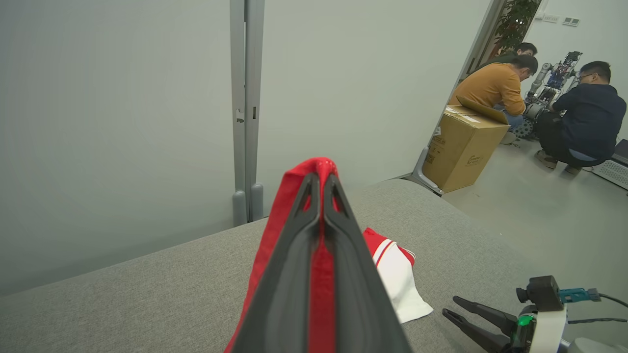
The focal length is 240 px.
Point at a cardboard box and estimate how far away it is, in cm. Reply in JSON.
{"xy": [474, 125], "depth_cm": 110.4}
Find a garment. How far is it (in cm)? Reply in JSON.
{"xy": [491, 87], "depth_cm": 183.7}
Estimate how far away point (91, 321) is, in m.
0.26
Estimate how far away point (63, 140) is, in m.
0.38
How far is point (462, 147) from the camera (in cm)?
115.4
